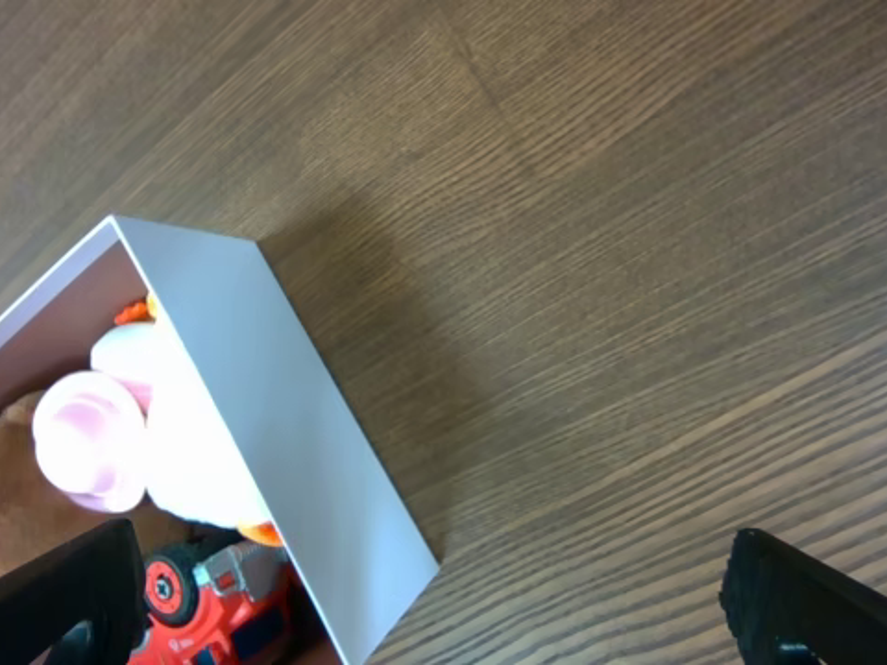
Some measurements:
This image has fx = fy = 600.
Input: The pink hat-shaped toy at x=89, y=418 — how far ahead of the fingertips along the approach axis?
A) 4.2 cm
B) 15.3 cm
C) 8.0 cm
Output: B
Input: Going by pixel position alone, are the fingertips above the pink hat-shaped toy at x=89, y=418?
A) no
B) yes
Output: A
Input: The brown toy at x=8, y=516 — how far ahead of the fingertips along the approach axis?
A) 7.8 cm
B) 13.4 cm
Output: B
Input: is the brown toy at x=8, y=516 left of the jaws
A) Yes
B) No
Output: A
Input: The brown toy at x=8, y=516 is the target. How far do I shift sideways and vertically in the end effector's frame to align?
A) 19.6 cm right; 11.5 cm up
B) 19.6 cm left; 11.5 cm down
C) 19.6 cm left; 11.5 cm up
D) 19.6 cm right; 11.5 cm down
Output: B
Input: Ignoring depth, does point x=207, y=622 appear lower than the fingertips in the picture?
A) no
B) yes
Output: B
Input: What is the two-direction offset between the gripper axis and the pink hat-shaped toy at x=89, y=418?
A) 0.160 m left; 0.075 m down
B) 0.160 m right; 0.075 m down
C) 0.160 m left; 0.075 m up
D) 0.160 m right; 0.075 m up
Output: A
